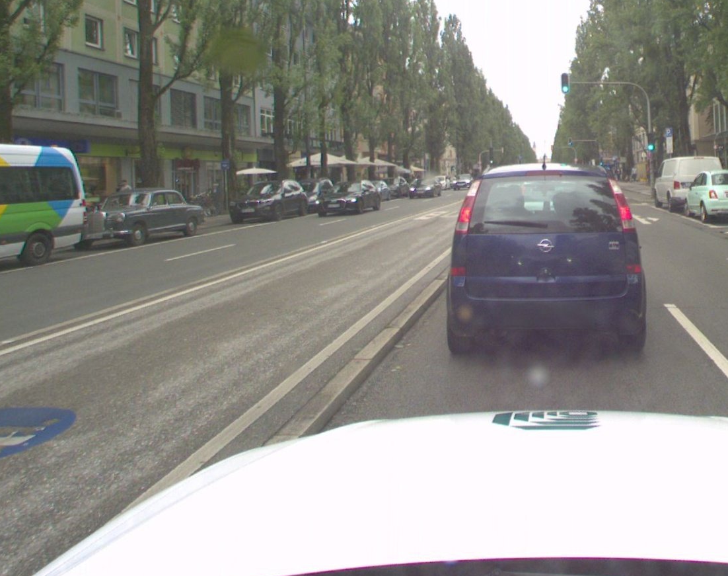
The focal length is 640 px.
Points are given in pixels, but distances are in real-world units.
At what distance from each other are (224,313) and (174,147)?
35889 millimetres

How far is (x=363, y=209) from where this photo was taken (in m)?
29.1

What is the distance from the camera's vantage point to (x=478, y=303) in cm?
519

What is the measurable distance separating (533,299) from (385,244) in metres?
8.71

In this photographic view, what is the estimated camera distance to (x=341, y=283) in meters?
8.92

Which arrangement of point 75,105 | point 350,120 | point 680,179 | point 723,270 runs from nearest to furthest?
point 723,270 → point 680,179 → point 75,105 → point 350,120

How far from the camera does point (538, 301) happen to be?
4952 millimetres

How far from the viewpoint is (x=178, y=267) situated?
1354cm

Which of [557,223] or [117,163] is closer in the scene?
[557,223]

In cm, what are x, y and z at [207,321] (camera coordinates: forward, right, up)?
(714, -141, -27)

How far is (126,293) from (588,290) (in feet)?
24.8

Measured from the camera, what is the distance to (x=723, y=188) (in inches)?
616

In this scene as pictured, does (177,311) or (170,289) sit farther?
(170,289)

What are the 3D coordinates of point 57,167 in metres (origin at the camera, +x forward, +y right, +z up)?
(16.59, -6.60, 2.82)

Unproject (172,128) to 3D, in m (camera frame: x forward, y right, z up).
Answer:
(37.78, -9.85, 8.69)

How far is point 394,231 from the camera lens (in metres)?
16.3

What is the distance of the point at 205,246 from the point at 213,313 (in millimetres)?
10677

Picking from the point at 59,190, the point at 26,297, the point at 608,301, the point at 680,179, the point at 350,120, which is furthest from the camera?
the point at 350,120

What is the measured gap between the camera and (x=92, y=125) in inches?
1262

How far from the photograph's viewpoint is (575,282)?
192 inches

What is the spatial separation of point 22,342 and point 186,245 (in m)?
11.9

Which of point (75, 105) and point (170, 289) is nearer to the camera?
point (170, 289)

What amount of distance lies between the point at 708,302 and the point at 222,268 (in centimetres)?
852
